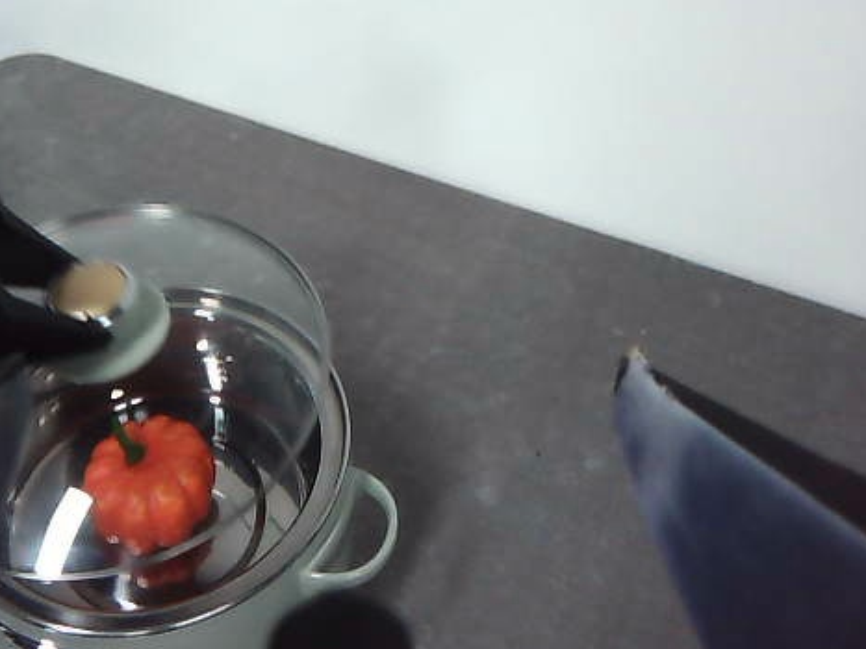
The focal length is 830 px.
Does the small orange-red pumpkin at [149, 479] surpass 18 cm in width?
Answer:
No
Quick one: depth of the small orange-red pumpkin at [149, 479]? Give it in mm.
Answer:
The small orange-red pumpkin at [149, 479] sits 497 mm from the camera.
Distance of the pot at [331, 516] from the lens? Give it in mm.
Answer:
The camera sees the pot at [331, 516] at a depth of 456 mm.
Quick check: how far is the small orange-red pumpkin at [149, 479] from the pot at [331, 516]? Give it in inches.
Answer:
The real-world distance between the small orange-red pumpkin at [149, 479] and the pot at [331, 516] is approximately 4.5 in.
